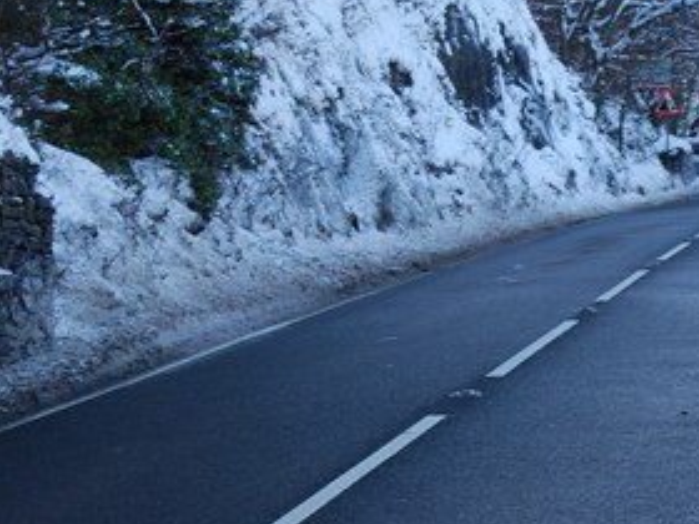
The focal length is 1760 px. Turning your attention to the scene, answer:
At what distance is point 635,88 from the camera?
6061 centimetres

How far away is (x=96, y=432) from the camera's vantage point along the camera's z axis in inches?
464

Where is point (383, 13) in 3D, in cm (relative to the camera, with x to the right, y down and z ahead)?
(68, -498, 3534)

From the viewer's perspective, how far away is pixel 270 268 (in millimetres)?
22207

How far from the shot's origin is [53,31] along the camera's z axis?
792 inches

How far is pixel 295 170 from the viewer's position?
26.1m

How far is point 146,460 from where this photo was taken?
420 inches

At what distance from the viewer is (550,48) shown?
52.7 meters

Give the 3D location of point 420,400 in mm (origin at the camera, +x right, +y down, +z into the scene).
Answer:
(508, 989, 12569)

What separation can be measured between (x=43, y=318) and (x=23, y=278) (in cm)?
48

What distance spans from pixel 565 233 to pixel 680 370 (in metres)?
19.1

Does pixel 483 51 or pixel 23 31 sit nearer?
pixel 23 31

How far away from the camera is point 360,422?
38.4 feet

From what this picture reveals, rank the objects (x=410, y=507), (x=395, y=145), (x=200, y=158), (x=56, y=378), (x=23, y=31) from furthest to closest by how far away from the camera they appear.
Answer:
(x=395, y=145), (x=200, y=158), (x=23, y=31), (x=56, y=378), (x=410, y=507)

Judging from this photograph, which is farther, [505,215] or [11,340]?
[505,215]

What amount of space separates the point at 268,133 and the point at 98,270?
7.91 metres

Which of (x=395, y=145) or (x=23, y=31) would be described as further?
(x=395, y=145)

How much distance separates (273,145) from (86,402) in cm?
1307

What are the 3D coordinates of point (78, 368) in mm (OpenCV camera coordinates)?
(-2262, 889, 14955)

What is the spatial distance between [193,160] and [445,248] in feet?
21.6

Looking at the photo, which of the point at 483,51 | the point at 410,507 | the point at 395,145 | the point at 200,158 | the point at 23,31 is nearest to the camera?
the point at 410,507

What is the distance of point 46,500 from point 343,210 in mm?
17890

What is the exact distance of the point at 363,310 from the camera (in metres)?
19.3
